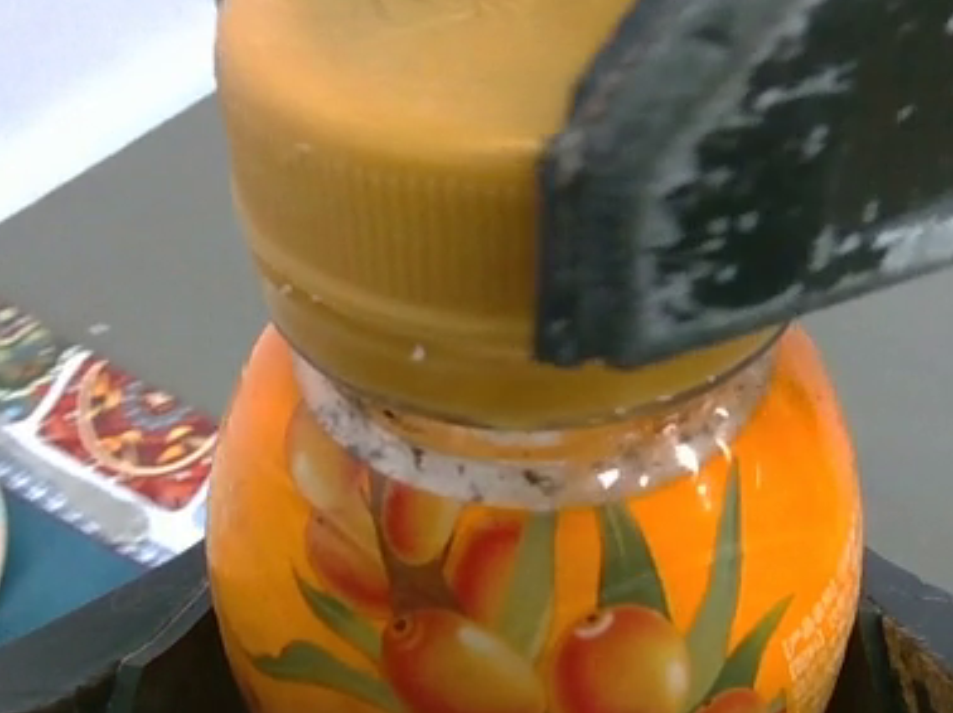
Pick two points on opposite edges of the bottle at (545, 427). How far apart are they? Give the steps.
True size ≈ 5.7 cm
Edge pixels: (224, 423), (844, 431)
Apparent size = √((844 − 224)² + (431 − 423)²) = 620 px
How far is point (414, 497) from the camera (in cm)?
7.2
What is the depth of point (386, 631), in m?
0.076
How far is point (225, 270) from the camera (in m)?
0.649
